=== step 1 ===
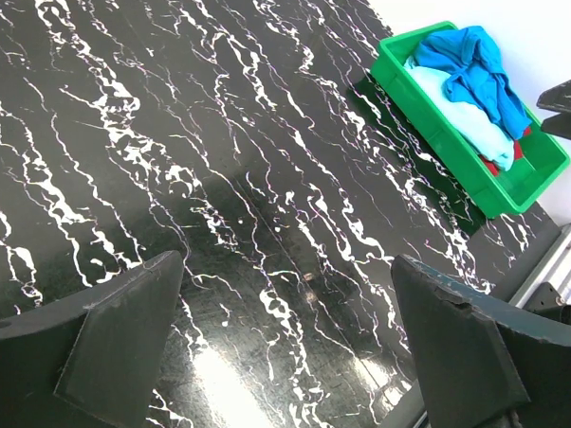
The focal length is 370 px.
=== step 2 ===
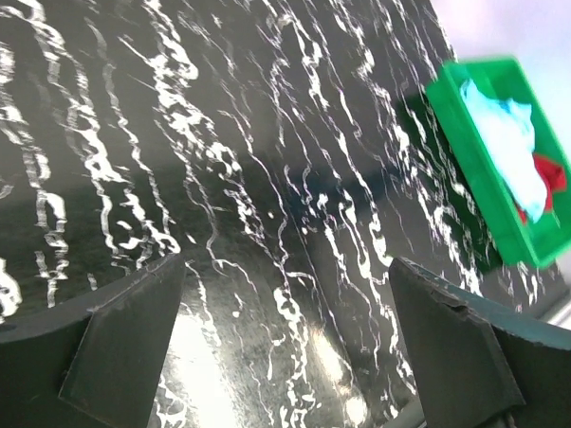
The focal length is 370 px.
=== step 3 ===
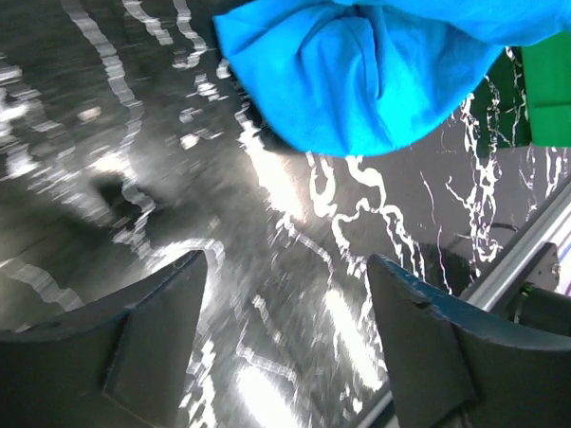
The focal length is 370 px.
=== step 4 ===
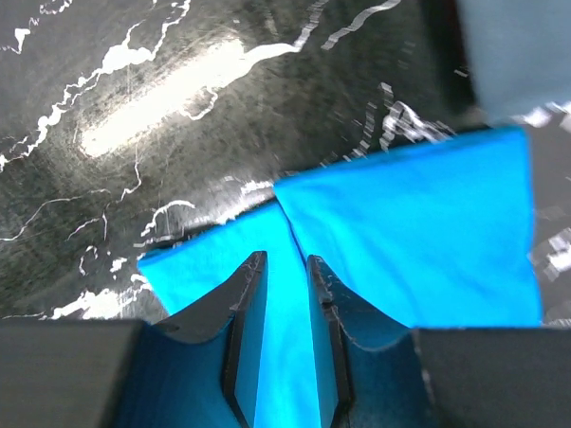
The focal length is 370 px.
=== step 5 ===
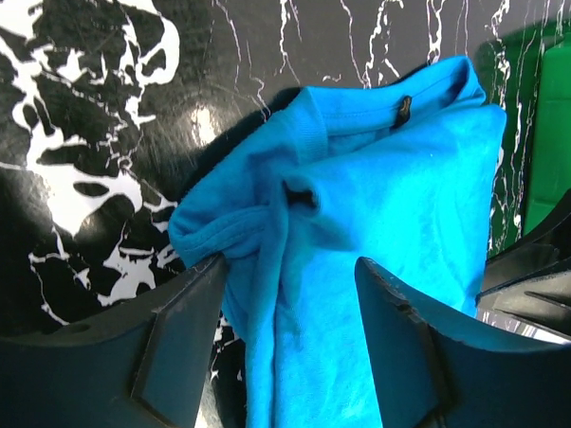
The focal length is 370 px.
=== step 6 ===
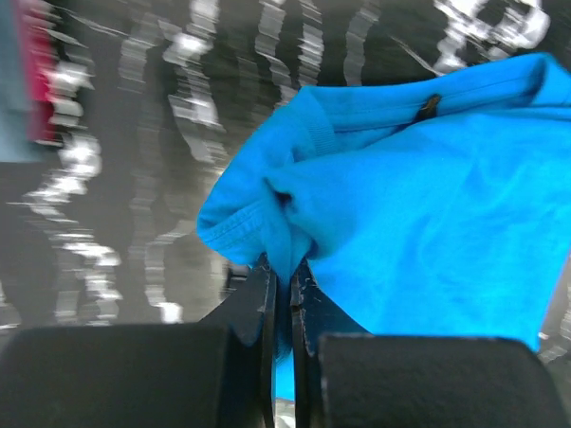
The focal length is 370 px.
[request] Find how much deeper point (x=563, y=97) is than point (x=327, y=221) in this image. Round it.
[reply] Close to 6 centimetres.
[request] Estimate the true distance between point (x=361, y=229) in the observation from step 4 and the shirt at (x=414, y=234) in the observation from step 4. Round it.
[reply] I get 3 centimetres.
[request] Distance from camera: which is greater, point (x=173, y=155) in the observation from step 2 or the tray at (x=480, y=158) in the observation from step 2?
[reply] Probably the tray at (x=480, y=158) in the observation from step 2.
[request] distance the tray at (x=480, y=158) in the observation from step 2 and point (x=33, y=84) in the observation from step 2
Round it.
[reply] Close to 62 centimetres.
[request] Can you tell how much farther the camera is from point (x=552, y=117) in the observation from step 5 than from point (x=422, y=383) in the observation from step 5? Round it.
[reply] Approximately 32 centimetres.
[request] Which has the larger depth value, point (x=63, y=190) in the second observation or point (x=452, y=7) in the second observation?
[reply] Point (x=452, y=7) in the second observation is the farther one.
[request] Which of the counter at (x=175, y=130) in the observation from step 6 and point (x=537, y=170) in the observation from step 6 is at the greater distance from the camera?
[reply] The more distant is the counter at (x=175, y=130) in the observation from step 6.
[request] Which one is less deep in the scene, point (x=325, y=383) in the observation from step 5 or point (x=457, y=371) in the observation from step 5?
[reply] Point (x=457, y=371) in the observation from step 5 is in front.
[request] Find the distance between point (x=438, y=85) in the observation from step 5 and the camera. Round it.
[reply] The depth is 23 centimetres.
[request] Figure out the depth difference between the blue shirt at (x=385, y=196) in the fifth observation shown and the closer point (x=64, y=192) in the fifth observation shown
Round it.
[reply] The gap is 6 centimetres.
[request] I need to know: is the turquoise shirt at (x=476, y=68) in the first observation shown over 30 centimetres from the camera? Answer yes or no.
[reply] Yes
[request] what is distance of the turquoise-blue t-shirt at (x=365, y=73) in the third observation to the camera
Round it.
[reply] It's 19 centimetres away.
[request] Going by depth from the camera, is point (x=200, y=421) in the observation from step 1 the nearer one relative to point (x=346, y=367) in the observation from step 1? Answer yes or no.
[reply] Yes
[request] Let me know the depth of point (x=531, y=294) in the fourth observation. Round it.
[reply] Around 22 centimetres.
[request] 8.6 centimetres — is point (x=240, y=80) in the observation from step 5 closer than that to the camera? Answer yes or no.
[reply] No
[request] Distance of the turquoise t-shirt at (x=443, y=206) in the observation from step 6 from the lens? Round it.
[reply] It's about 18 centimetres away.
